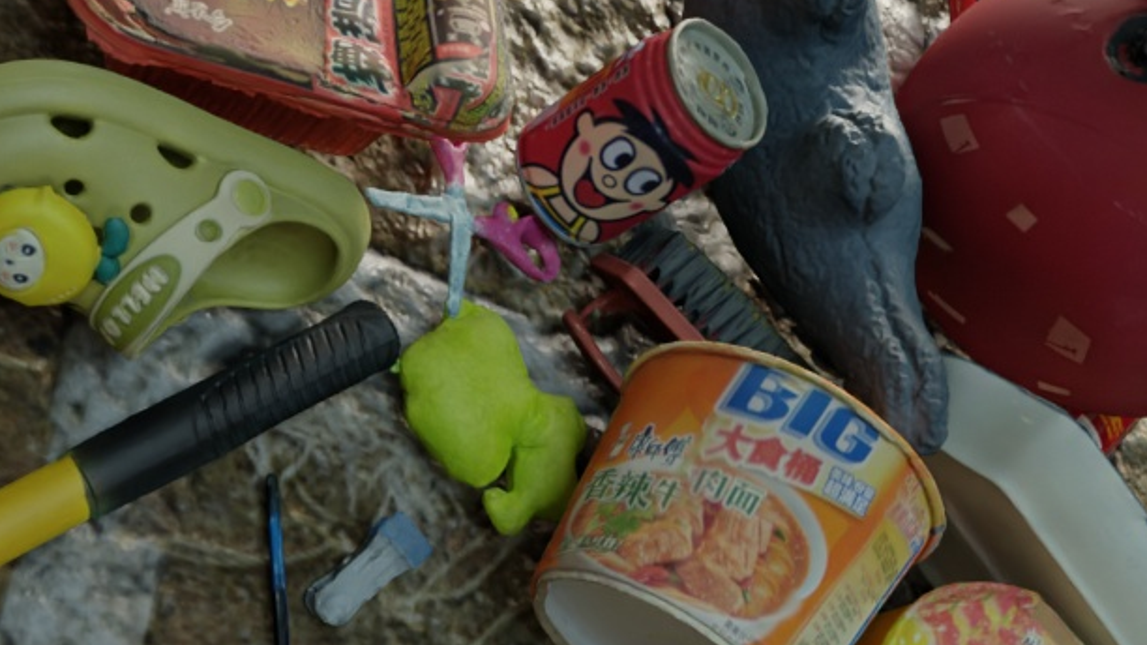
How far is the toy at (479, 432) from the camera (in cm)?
74.2
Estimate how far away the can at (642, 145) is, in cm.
75.0
